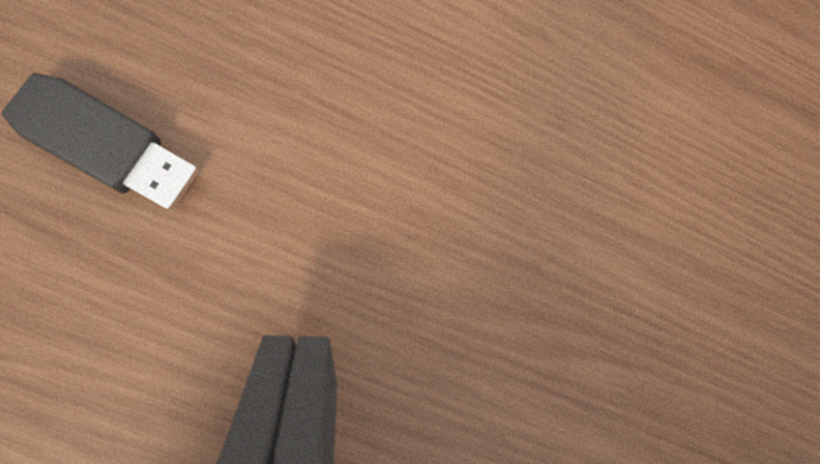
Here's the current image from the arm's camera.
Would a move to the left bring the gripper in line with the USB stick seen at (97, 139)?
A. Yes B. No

A. Yes

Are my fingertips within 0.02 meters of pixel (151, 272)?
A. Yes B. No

B. No

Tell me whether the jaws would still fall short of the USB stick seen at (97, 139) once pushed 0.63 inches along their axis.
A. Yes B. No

A. Yes

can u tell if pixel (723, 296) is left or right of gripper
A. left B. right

B. right

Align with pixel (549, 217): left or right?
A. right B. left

A. right

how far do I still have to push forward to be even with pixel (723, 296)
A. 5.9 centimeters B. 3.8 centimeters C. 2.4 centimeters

B. 3.8 centimeters

